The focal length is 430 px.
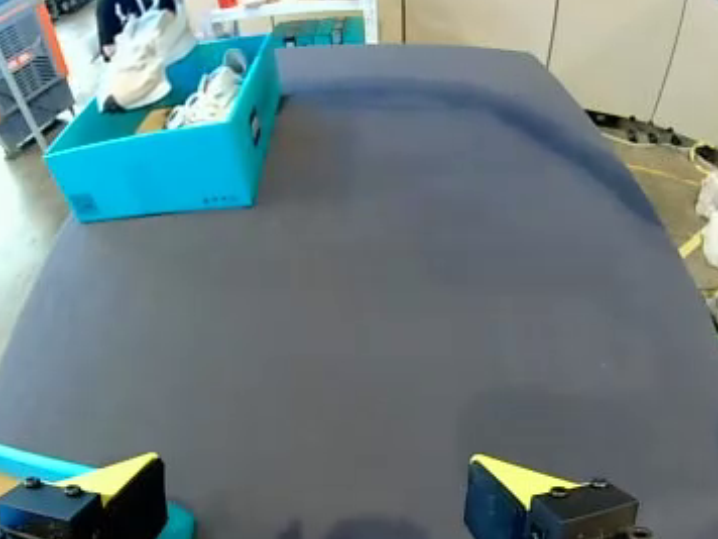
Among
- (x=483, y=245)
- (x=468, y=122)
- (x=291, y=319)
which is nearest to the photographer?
(x=291, y=319)

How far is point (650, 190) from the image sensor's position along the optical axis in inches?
73.78

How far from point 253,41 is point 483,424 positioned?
2.459 feet

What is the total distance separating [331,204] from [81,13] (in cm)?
677.7

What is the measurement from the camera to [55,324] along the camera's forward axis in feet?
1.493

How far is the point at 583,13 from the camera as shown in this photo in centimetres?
175.6

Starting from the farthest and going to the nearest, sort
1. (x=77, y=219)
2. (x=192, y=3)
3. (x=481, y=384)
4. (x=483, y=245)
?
(x=192, y=3) → (x=77, y=219) → (x=483, y=245) → (x=481, y=384)

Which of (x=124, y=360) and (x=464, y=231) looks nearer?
(x=124, y=360)

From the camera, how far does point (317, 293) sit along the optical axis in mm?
480

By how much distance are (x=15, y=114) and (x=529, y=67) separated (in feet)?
10.688

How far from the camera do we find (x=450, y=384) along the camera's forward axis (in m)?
0.404

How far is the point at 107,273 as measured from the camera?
20.07 inches

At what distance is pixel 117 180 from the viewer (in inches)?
20.77

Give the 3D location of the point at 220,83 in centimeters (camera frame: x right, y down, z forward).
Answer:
(-21.9, -30.9, 62.9)

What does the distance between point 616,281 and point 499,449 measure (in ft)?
0.939

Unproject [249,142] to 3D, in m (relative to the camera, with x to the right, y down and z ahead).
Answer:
(-0.150, -0.180, 0.565)

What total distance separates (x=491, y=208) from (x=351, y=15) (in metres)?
1.979

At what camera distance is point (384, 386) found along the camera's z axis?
404 mm

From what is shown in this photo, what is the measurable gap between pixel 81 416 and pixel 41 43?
10.648ft

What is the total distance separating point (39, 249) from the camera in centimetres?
173.8

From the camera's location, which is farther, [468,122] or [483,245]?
[468,122]

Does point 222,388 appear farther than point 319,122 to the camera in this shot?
No

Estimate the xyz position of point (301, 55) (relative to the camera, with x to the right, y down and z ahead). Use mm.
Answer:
(-132, -538, 967)
